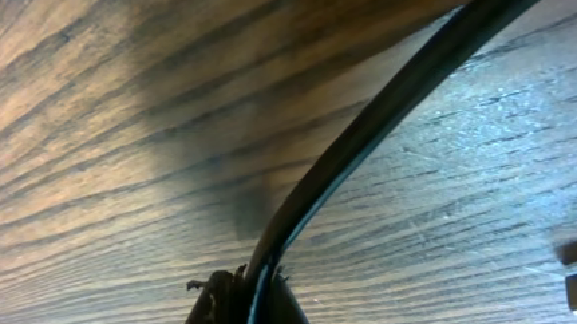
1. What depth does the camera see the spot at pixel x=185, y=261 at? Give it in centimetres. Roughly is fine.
About 12cm
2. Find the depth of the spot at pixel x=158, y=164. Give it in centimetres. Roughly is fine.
About 9cm
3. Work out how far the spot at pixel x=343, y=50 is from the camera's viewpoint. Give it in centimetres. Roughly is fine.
About 6cm
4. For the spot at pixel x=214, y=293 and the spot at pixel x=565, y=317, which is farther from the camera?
The spot at pixel x=565, y=317
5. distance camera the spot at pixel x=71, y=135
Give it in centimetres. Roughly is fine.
About 9cm
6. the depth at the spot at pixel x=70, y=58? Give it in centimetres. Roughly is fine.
About 8cm
